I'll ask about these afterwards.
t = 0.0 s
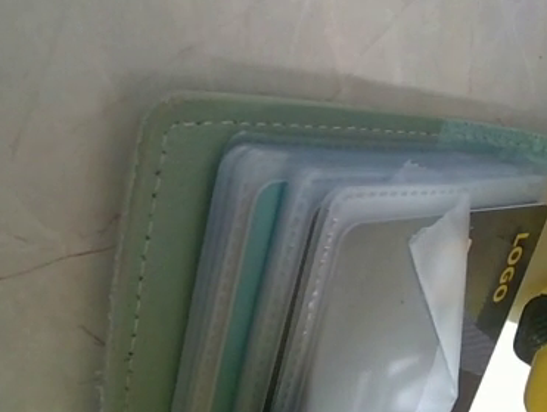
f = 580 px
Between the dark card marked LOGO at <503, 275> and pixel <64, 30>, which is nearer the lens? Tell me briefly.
That would be pixel <64, 30>.

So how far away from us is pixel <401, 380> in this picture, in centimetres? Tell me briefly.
10 centimetres, roughly.

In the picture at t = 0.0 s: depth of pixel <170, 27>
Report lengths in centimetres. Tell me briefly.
Roughly 7 centimetres from the viewpoint.

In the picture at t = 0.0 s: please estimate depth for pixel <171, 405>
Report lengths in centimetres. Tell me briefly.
Somewhere near 9 centimetres.

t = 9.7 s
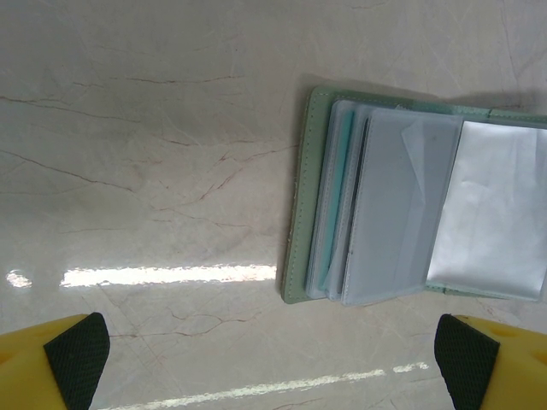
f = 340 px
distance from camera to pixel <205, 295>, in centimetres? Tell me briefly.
Approximately 16 centimetres.

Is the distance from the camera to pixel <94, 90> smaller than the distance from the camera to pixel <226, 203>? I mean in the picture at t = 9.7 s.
yes

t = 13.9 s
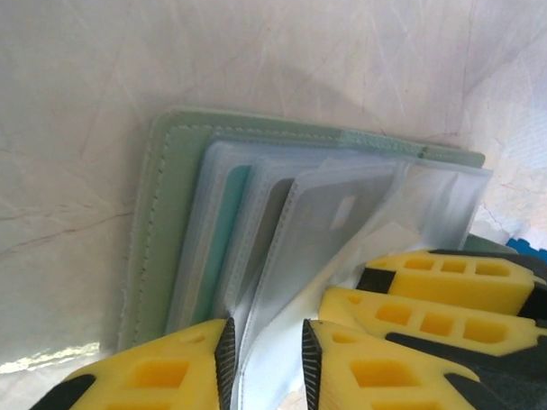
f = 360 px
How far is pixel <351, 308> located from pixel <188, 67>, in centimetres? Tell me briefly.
About 8 centimetres.

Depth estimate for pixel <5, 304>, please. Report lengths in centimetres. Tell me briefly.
Pixel <5, 304> sits about 7 centimetres away.

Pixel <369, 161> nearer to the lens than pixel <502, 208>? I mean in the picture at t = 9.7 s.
yes

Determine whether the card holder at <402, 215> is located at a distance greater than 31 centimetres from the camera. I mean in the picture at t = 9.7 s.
no

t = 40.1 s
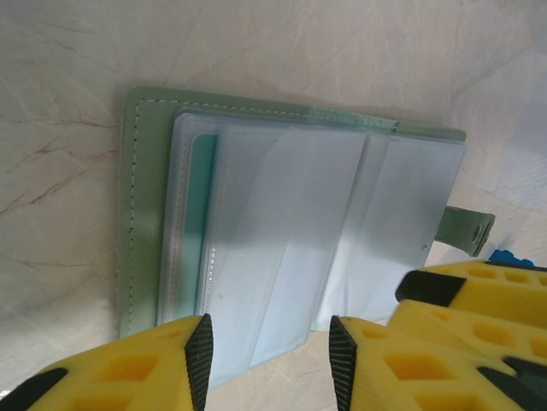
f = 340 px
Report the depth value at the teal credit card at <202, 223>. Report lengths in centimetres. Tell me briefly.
It's 9 centimetres away.

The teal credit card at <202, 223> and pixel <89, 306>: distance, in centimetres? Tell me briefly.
Best guess: 4 centimetres.

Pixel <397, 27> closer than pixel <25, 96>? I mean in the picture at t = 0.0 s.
no

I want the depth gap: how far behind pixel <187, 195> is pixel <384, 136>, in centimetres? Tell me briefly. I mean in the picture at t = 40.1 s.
Estimated 4 centimetres.

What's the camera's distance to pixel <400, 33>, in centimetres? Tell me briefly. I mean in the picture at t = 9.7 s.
Approximately 15 centimetres.

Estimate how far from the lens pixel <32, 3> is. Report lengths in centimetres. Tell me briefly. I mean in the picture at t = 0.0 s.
The camera is 6 centimetres from pixel <32, 3>.

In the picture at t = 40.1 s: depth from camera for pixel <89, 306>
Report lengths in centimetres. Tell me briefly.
The camera is 10 centimetres from pixel <89, 306>.

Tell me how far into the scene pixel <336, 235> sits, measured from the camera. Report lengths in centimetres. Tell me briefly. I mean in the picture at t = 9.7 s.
About 16 centimetres.

